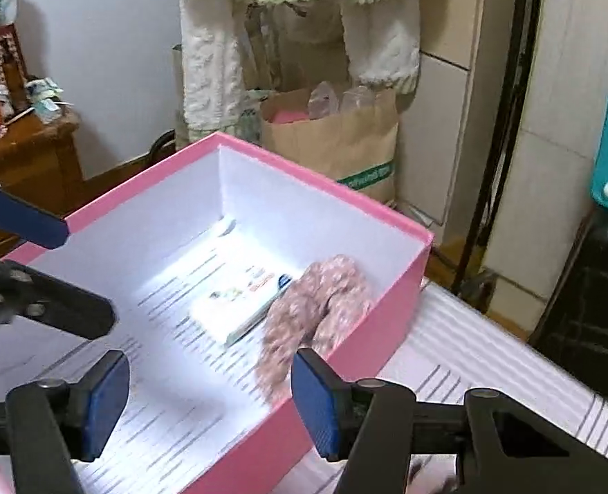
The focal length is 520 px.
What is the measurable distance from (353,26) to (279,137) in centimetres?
30.7

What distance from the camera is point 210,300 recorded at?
0.384 metres

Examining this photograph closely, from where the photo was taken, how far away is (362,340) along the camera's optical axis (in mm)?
288

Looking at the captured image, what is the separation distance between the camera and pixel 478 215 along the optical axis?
0.888 m

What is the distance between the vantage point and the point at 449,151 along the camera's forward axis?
1.227 metres

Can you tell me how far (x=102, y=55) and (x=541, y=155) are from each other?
111.8 centimetres

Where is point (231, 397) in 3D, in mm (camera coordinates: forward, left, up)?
(346, 48, -105)

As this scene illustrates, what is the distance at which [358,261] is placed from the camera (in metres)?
0.375

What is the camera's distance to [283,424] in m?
0.248

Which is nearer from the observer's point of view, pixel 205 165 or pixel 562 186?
pixel 205 165

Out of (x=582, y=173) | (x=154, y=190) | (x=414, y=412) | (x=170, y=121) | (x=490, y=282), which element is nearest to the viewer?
(x=414, y=412)

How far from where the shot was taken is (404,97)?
4.077 ft

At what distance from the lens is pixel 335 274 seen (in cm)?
36.6

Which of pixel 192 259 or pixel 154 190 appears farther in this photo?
pixel 192 259

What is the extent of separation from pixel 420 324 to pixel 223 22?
2.135 ft

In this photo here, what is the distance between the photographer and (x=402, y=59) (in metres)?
1.107

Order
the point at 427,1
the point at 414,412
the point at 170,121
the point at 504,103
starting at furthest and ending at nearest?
the point at 170,121 → the point at 427,1 → the point at 504,103 → the point at 414,412

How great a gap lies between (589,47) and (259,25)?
0.912 m

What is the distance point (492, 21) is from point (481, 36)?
0.048m

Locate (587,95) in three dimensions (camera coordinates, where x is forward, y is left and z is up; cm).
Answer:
(81.3, -53.0, 26.7)

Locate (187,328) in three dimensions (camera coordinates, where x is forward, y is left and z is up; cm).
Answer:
(38.9, 8.9, -6.4)

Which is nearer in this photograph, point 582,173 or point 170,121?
point 582,173

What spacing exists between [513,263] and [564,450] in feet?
3.722
